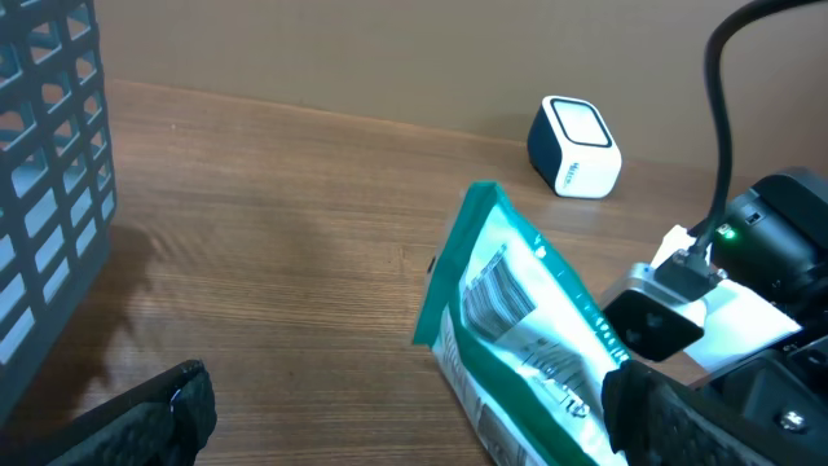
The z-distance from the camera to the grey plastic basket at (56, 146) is 9 inches.
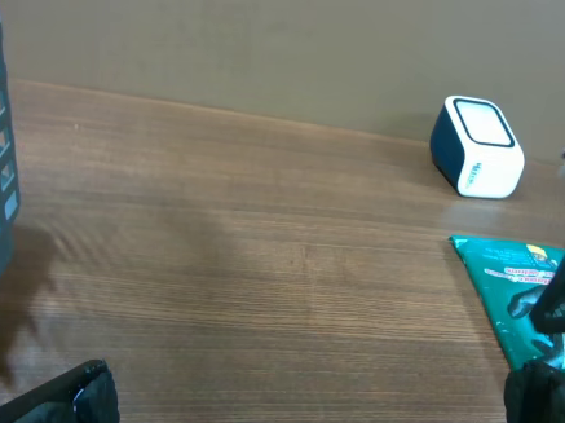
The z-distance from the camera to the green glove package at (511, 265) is 16 inches.
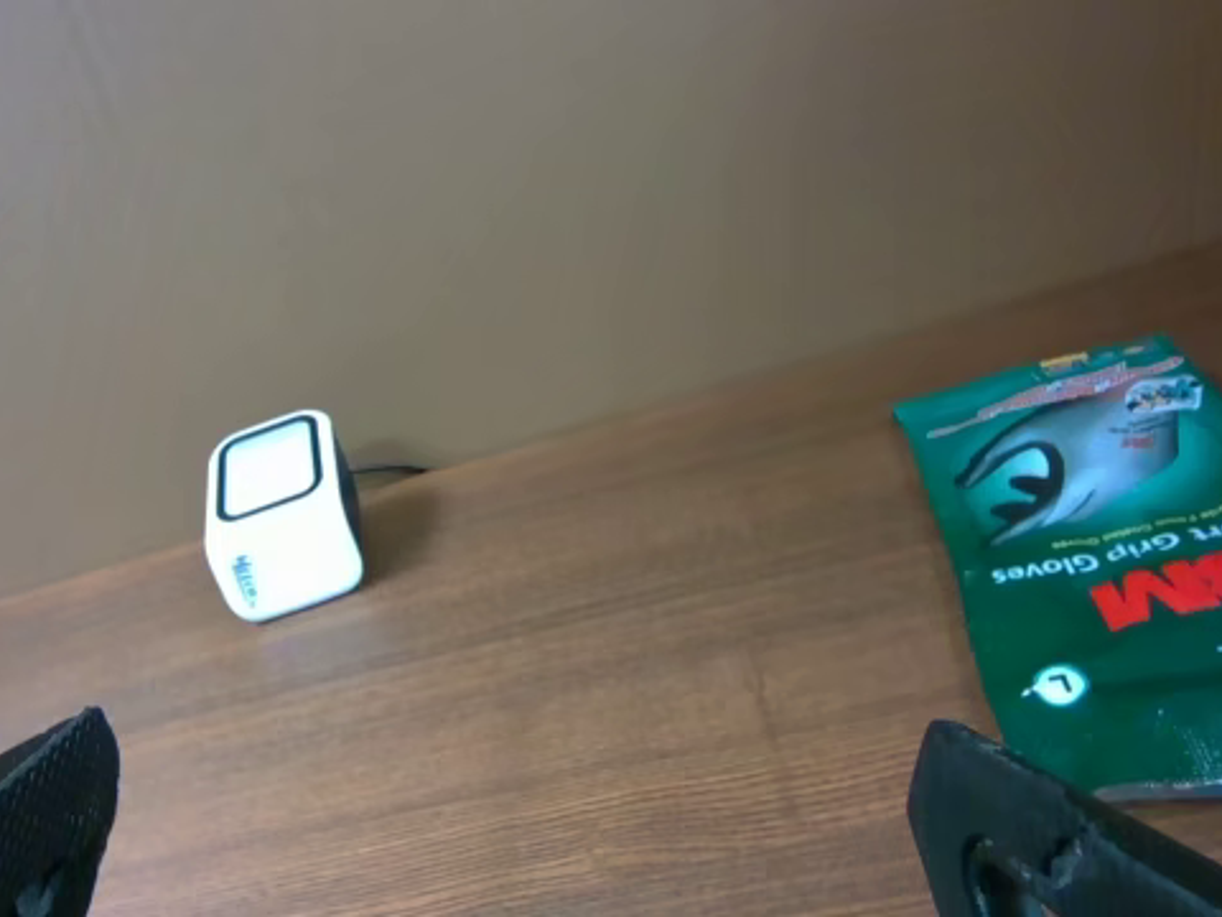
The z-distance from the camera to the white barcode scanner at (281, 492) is 21 inches.
